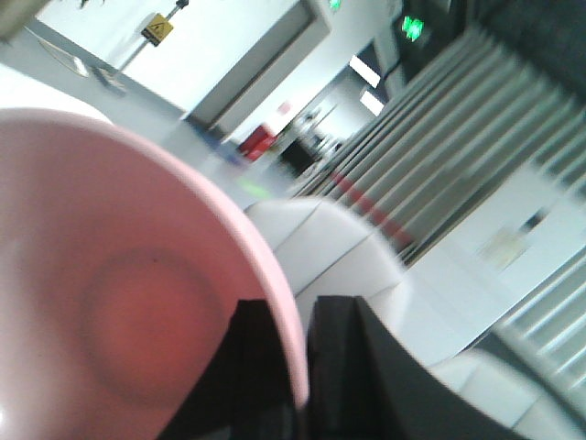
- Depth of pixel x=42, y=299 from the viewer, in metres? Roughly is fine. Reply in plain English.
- In this image, the depth of pixel x=42, y=299 is roughly 0.15 metres.
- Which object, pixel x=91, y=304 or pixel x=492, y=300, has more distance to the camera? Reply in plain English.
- Of pixel x=91, y=304 and pixel x=492, y=300, the camera is farther from pixel x=492, y=300.
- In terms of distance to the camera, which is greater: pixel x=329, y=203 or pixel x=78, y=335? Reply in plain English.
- Between pixel x=329, y=203 and pixel x=78, y=335, the greater distance from the camera belongs to pixel x=329, y=203.
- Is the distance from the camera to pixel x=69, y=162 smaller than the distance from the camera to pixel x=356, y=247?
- yes
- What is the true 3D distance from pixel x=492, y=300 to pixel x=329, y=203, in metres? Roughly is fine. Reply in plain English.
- Between pixel x=492, y=300 and pixel x=329, y=203, the distance is 1.94 metres.
